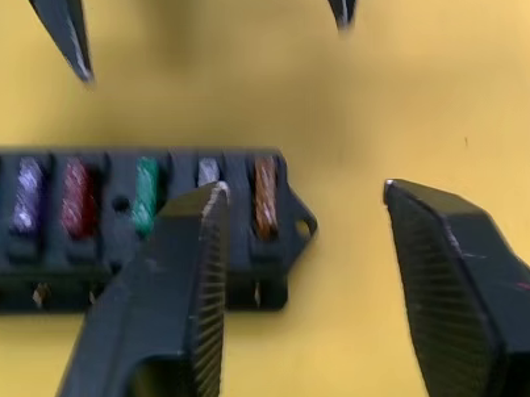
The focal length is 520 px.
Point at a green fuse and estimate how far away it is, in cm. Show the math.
Location: (144, 212)
Edge pixels: (141, 236), (150, 159)
Size in the image = sqrt((150 - 141)^2 + (236 - 159)^2) = 78 px
Physical size ≈ 2.2 cm
Distance = focal length * physical size / size in the image = 520 * 2.2 / 78 = 14.7 cm
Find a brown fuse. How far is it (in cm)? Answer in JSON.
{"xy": [266, 163], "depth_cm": 14.8}
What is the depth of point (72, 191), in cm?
13.8
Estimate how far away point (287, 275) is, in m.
0.15
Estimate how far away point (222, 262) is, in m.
0.09
